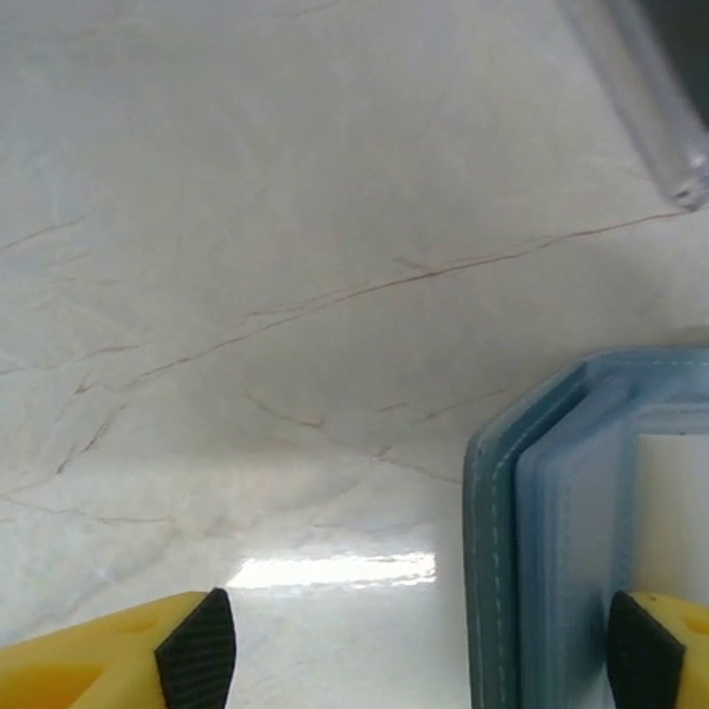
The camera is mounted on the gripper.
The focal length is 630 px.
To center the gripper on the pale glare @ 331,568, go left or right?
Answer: left
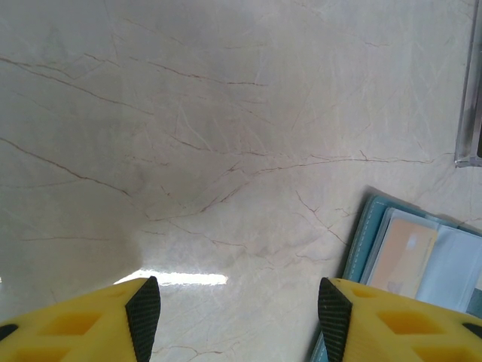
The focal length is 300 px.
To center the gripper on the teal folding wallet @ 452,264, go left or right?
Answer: right
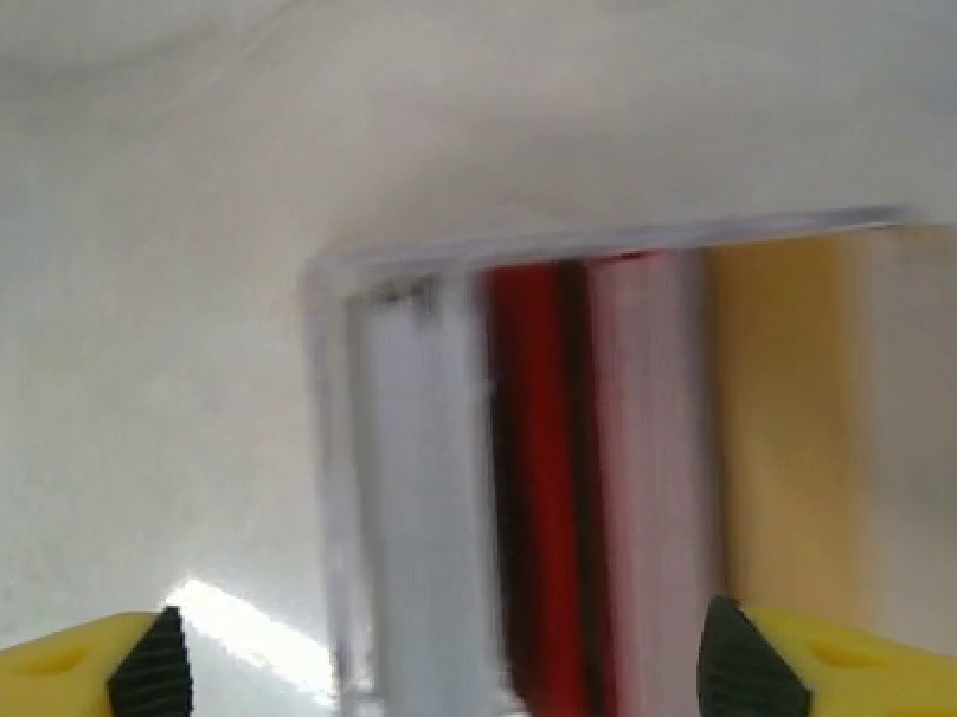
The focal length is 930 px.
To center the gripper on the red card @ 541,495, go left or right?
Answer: right
